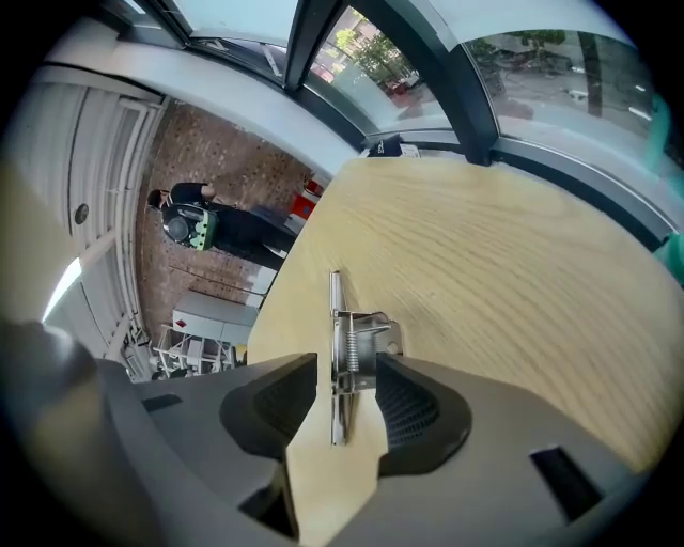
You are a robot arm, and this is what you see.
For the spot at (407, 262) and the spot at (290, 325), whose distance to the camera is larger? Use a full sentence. Between the spot at (407, 262) and the spot at (290, 325), the more distant from the lens is the spot at (290, 325).
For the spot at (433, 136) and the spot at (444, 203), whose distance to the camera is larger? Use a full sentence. Between the spot at (433, 136) and the spot at (444, 203), the more distant from the lens is the spot at (433, 136).
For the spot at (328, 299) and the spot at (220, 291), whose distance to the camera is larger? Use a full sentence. Between the spot at (328, 299) and the spot at (220, 291), the more distant from the lens is the spot at (220, 291).
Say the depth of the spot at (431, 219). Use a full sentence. The camera's distance to the spot at (431, 219) comes out to 12.0cm.
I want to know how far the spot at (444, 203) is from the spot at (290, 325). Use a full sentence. distance from the spot at (444, 203) to the spot at (290, 325) is roughly 26.9cm
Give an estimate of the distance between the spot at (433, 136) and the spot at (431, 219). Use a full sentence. The Euclidean distance from the spot at (433, 136) to the spot at (431, 219) measures 76.3cm.
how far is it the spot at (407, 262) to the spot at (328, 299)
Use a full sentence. The spot at (328, 299) lies at a distance from the spot at (407, 262) of about 10.5cm.
